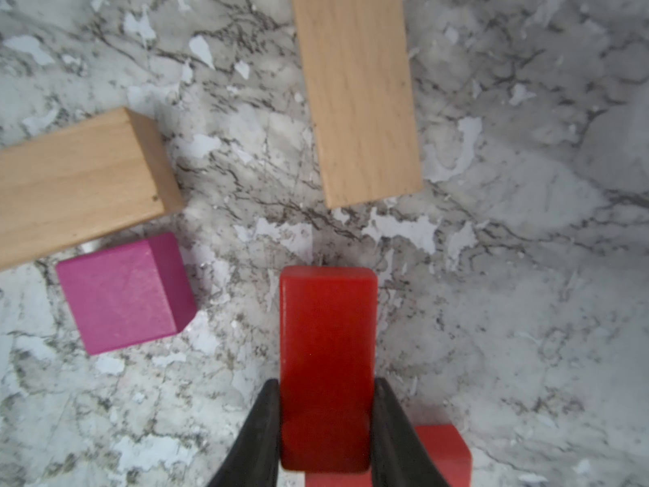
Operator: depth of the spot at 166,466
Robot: around 10.9 cm
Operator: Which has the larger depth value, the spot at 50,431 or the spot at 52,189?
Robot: the spot at 50,431
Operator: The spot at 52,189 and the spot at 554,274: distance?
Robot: around 16.9 cm
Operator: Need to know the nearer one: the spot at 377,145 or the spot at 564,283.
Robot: the spot at 377,145
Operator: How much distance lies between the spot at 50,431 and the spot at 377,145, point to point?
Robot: around 15.7 cm
